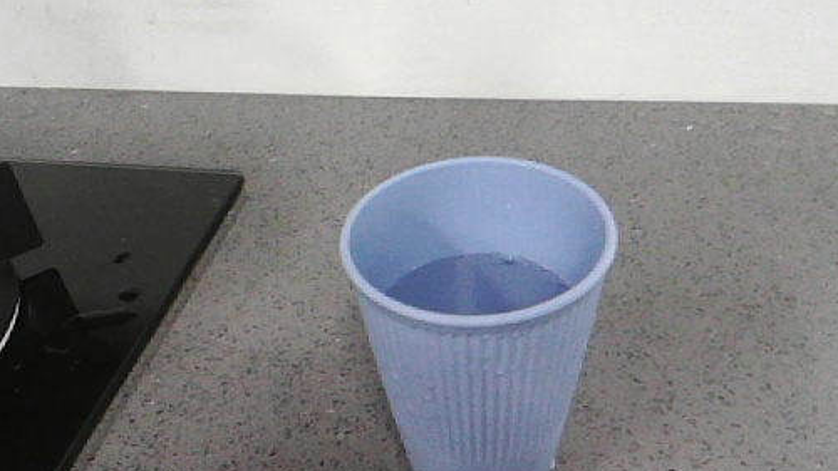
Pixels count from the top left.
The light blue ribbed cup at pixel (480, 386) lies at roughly 237 millimeters from the camera.
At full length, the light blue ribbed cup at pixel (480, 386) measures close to 112 millimeters.
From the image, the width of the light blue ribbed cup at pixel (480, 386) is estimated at 71 millimeters.
